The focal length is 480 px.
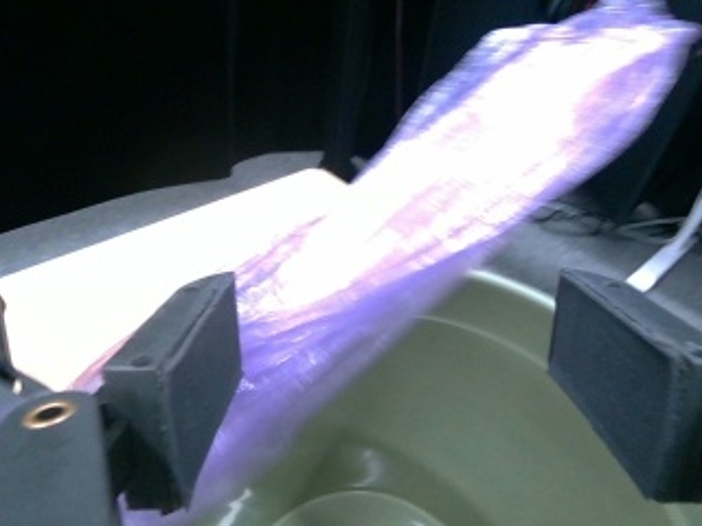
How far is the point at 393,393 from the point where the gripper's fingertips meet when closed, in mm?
163

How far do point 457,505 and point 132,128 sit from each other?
1.34m

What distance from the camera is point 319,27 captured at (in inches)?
58.19

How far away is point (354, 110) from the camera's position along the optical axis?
164.7 cm

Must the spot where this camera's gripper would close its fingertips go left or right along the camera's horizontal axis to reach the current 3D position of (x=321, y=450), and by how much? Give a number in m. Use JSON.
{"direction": "left", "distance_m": 0.027}

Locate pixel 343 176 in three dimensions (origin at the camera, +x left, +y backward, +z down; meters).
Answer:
(0.028, -1.793, -0.325)

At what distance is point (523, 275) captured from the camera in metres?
1.58

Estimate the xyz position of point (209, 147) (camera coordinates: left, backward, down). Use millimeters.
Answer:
(439, -1484, -358)

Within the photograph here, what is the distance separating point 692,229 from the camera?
1.65 m

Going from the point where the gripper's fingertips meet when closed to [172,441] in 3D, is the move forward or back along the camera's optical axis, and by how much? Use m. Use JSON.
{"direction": "back", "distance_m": 0.044}

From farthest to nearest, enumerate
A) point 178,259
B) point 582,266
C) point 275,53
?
1. point 582,266
2. point 275,53
3. point 178,259

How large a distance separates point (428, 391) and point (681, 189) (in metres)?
1.89

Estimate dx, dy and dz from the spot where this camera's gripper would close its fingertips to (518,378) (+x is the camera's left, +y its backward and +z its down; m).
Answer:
(-0.072, -0.119, 0.050)

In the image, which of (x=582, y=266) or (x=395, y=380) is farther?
(x=582, y=266)

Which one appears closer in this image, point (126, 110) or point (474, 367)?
point (474, 367)

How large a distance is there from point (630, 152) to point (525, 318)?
1.63m

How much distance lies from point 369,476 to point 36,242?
1308mm

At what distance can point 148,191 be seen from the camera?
1.46 m

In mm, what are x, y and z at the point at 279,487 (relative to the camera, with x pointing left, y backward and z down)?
(41, -273, 129)

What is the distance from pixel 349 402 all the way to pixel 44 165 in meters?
1.30

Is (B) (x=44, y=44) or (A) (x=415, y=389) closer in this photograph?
(A) (x=415, y=389)

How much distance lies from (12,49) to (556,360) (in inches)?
52.71

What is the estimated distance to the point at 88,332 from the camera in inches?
16.51

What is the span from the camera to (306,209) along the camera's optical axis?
60.2 centimetres

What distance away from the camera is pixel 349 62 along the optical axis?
151.1 cm

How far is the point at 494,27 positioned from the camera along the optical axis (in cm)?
144.0

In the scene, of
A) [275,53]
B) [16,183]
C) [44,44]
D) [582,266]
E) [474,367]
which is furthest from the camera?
[582,266]
